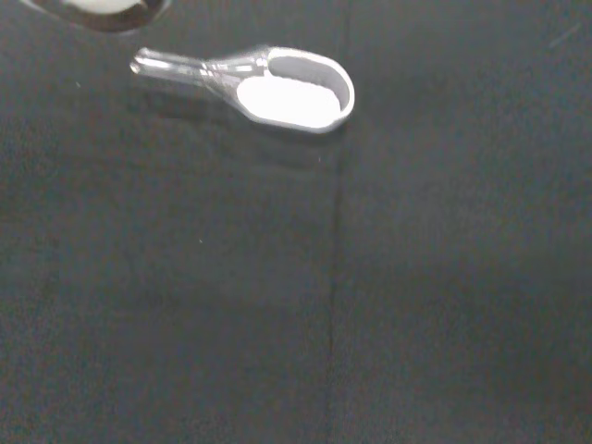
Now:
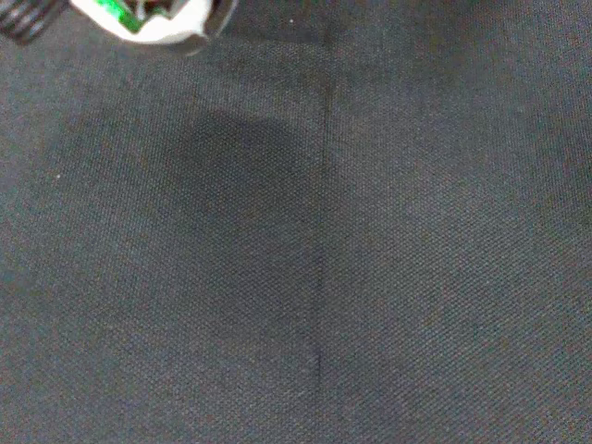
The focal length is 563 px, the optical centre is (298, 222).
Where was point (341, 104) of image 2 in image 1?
[346, 202]
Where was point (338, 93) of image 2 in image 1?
[345, 196]
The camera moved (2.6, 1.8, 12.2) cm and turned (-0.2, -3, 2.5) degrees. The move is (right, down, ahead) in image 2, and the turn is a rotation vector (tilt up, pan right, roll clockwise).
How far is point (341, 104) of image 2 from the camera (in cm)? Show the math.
In image 1: (346, 202)
Lens distortion: small
Corrected for the turn = (346, 202) rotated by (0.2, 3, -2.5) degrees = (375, 197)
Parallax in y = 197 - 104 = 93 px
Pixels from centre = 197 - 222 = -25 px
Depth = (focal length · move down - pixels from centre · move ahead) / parallax = (563 · 1.8 - (-25) · 12.2) / 93 = (1013.4 - (-305)) / 93 = 1318.4 / 93 = 14.2 cm
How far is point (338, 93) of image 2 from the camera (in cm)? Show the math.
In image 1: (345, 196)
Lens distortion: small
Corrected for the turn = (345, 196) rotated by (0.2, 3, -2.5) degrees = (374, 191)
Parallax in y = 191 - 93 = 98 px
Pixels from centre = 191 - 222 = -31 px
Depth = (focal length · move down - pixels from centre · move ahead) / parallax = (563 · 1.8 - (-31) · 12.2) / 98 = (1013.4 - (-378.2)) / 98 = 1391.6 / 98 = 14.2 cm
